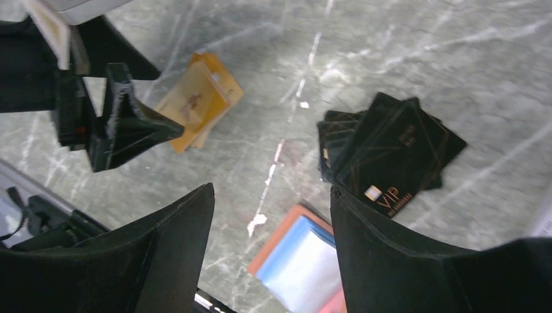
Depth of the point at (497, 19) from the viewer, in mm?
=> 194 mm
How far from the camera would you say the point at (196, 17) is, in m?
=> 0.28 m
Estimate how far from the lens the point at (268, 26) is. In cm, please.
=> 25 cm
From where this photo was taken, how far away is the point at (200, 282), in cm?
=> 34 cm
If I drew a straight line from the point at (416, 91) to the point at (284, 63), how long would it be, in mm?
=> 114 mm
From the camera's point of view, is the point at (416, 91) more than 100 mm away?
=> Yes
